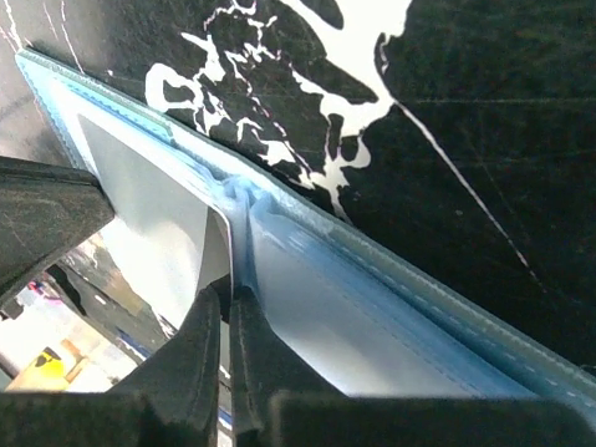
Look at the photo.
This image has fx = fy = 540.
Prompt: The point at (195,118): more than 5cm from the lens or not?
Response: Yes

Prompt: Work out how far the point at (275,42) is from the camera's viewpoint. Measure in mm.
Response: Approx. 81mm

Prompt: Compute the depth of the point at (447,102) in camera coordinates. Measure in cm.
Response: Approx. 7.1cm

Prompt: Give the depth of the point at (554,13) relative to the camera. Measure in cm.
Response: Approx. 5.6cm

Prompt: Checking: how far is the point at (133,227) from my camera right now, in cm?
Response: Approx. 16.3cm

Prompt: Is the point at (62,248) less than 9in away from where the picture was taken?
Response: Yes

